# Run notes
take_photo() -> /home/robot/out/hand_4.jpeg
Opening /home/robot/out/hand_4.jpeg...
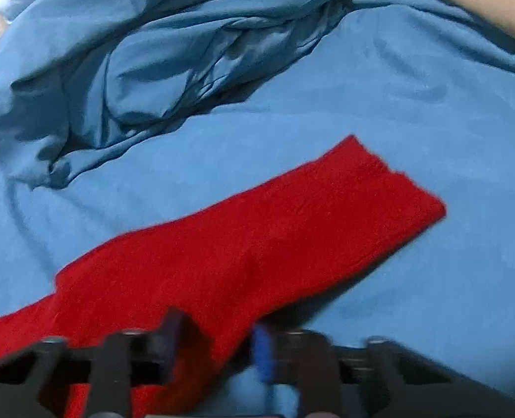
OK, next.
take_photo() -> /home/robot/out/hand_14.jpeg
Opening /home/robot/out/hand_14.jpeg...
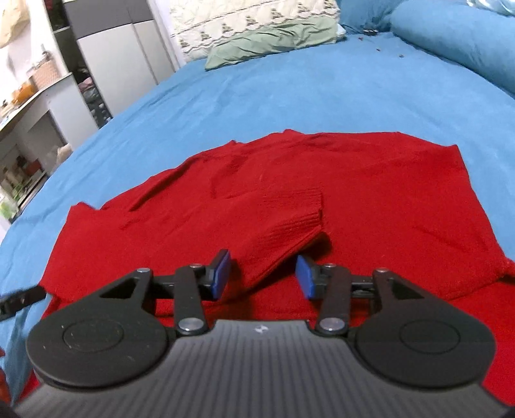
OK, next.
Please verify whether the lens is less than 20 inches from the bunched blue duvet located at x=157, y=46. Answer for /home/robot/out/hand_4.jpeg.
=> yep
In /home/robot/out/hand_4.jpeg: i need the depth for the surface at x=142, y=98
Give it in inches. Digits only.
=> 11.4
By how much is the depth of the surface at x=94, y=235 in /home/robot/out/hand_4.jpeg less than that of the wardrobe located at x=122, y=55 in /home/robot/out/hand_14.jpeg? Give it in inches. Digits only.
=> 32.1
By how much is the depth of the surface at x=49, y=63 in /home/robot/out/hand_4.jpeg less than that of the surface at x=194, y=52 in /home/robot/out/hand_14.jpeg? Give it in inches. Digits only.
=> 36.8
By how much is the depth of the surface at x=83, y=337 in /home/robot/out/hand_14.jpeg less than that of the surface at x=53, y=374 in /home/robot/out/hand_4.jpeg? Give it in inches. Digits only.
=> 0.9
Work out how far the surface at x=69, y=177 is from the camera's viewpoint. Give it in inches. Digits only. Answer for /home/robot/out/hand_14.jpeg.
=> 14.9
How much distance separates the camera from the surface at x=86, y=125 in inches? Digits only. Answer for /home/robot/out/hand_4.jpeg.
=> 11.2
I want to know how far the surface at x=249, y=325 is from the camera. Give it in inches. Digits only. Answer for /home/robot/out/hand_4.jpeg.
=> 4.8
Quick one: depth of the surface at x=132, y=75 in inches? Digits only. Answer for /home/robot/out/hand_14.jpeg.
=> 44.6
